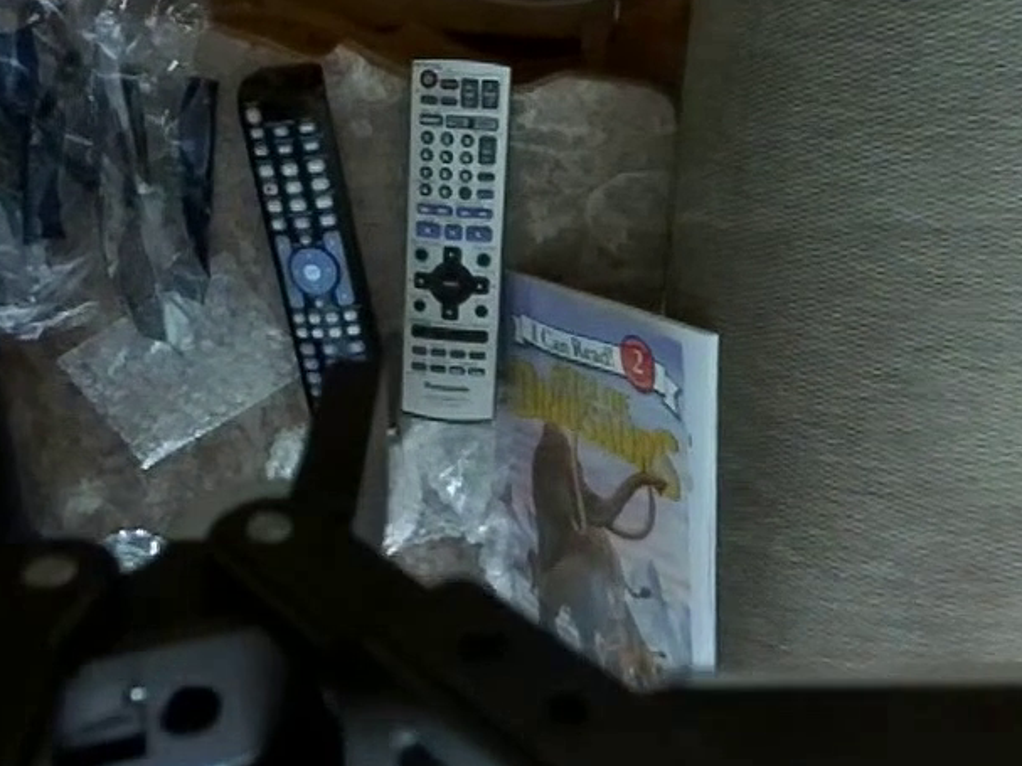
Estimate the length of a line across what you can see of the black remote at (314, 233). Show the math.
Actual size ≈ 4.4 cm
Edge pixels: (270, 243), (354, 225)
Size in the image = √((354 − 270)² + (243 − 225)²) = 86 px
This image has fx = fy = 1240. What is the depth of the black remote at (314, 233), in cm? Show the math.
Distance from the camera = focal length × actual size / size in the image = 1240 × 4.4 / 86 = 63.4 cm
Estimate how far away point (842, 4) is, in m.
0.468
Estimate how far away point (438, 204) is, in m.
0.635
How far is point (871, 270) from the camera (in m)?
0.489
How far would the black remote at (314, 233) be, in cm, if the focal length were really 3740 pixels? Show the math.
Distance from the camera = focal length × actual size / size in the image = 3740 × 4.4 / 86 = 191.3 cm
